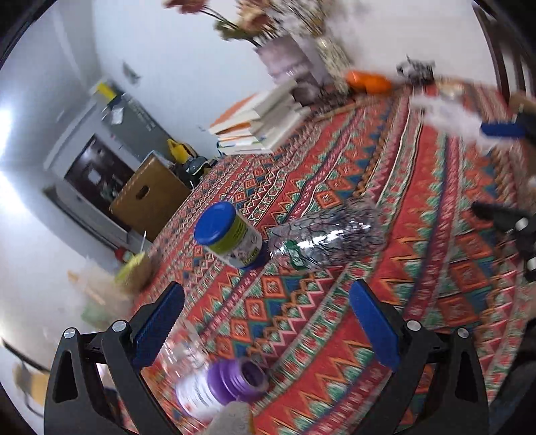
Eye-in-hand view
(1) Relative to the camera, is the purple cap near (220,381) closer or farther than the blue-lidded jar?
Solution: closer
(2) If the fingers spread to 4 cm, is the blue-lidded jar too wide for them? Yes or no?
Solution: Yes.
(3) Moving the purple cap near (220,381) toward the blue-lidded jar: up or down, as seen in the picture?
Solution: up
